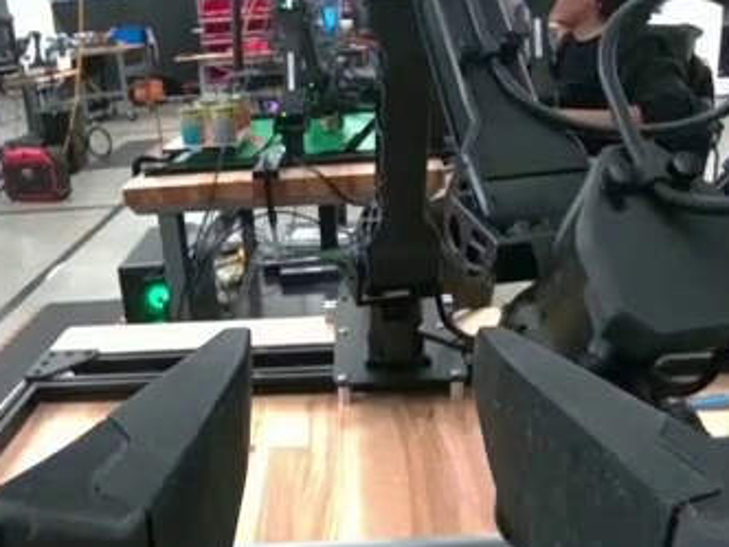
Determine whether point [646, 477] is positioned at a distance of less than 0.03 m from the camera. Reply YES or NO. NO
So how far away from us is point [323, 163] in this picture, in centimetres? roughly 176.3 cm
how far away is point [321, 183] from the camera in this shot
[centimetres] roughly 170.2 cm
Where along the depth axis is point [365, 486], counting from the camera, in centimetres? roughly 57.3 cm
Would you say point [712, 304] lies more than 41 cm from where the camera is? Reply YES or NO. NO
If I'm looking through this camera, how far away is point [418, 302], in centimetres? roughly 70.8 cm
